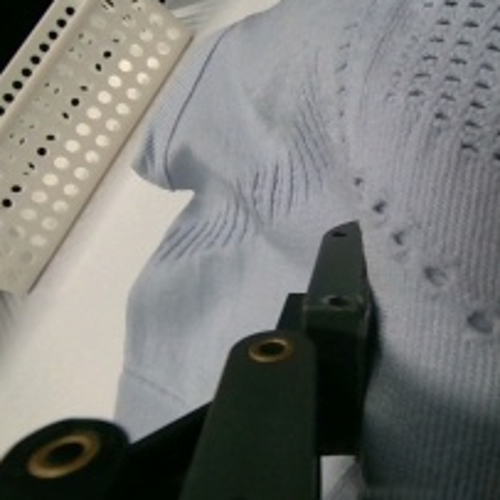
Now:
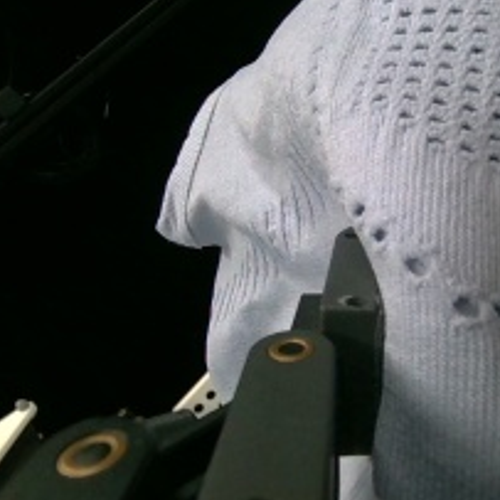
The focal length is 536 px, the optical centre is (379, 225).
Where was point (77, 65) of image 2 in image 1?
out of view
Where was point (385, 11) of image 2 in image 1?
moved
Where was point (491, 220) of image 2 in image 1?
moved
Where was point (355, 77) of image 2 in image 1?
moved
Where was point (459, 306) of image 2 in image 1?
moved
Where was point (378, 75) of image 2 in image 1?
moved
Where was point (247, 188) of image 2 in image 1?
moved
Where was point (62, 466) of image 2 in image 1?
on the gripper
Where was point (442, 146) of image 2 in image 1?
moved
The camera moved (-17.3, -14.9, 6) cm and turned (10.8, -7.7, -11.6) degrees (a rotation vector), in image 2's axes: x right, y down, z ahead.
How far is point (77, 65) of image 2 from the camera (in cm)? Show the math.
Same point in image 1: out of view, so can't triangulate
Depth ≈ 88.8 cm
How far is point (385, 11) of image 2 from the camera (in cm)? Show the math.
Same point in image 1: it moved, so can't triangulate
Depth ≈ 8.6 cm
